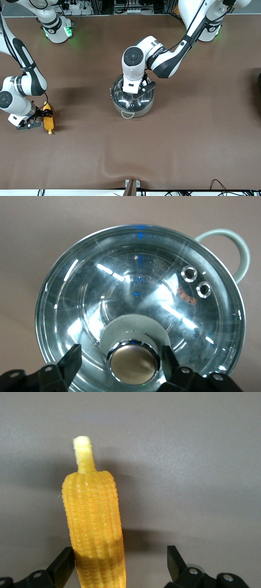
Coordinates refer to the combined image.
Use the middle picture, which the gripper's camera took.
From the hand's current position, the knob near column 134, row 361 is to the right.
